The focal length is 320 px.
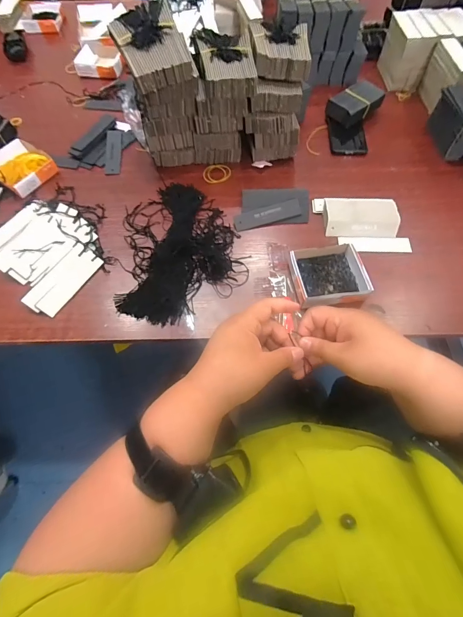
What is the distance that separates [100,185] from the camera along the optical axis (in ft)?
2.197

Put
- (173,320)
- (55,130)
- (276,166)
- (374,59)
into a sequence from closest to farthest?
1. (173,320)
2. (276,166)
3. (55,130)
4. (374,59)

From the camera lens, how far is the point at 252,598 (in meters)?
0.187

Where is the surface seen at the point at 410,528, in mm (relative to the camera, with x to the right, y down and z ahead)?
(112, 138, 202)

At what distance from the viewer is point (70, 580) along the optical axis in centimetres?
25.2

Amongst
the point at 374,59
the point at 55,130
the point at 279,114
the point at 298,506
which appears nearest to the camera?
the point at 298,506

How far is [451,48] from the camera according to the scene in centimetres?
68.4

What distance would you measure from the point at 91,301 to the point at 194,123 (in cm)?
38.9

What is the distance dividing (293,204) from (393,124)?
1.285ft

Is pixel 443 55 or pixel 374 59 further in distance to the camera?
pixel 374 59

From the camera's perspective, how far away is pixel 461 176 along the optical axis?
0.660 meters

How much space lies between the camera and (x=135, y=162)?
2.305 ft

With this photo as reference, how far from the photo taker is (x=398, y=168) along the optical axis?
68.2cm

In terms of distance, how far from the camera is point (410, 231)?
23.97 inches

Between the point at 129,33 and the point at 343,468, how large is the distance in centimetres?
66.5

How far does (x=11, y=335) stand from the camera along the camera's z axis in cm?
51.1

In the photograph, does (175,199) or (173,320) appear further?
(175,199)

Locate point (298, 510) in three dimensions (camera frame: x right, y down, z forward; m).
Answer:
(0.050, 0.150, 0.239)

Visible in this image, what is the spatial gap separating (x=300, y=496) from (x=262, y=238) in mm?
449

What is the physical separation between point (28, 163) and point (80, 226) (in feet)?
0.715

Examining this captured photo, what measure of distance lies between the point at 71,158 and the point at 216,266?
1.442 ft

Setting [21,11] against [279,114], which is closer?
[279,114]

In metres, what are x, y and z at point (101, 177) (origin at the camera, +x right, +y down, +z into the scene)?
(-0.276, -0.278, 0.684)
